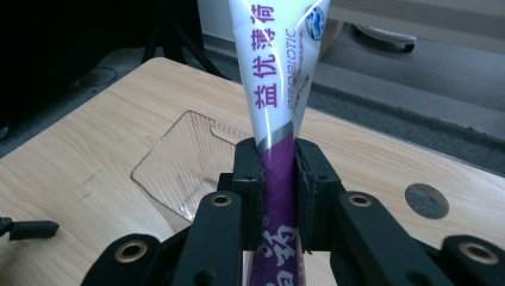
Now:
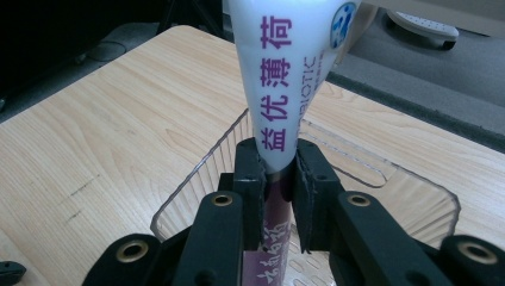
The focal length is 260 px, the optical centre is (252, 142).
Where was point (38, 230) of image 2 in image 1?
[63, 206]
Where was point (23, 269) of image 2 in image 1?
[57, 225]
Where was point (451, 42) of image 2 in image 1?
[411, 45]
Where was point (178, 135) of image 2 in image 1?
[154, 139]
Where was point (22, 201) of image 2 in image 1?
[49, 190]
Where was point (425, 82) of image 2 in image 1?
[389, 83]
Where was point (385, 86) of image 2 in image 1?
[353, 89]
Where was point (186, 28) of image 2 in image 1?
[161, 59]
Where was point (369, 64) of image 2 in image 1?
[339, 71]
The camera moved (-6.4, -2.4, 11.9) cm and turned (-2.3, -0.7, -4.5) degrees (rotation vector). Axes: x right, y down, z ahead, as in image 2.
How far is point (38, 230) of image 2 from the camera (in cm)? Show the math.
Match in image 1: (63, 206)
Lens distortion: small
Without the rotation = (63, 206) rotated by (2.3, 0.7, 4.5) degrees = (65, 180)
Shift in y = 180 - 230 = -50 px
Pixels from centre = 180 - 142 = 38 px
Depth = (focal length * move down - pixels from centre * move ahead) / shift = (260 * (-2.4) - 38 * 11.9) / (-50) = (-624 - 452.2) / (-50) = -1076.2 / (-50) = 21.5 cm
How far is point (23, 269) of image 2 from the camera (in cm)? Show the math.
Match in image 1: (57, 225)
Lens distortion: small
Without the rotation = (57, 225) rotated by (2.3, 0.7, 4.5) degrees = (59, 198)
Shift in y = 198 - 269 = -71 px
Pixels from centre = 198 - 142 = 56 px
Depth = (focal length * move down - pixels from centre * move ahead) / shift = (260 * (-2.4) - 56 * 11.9) / (-71) = (-624 - 666.4) / (-71) = -1290.4 / (-71) = 18.2 cm
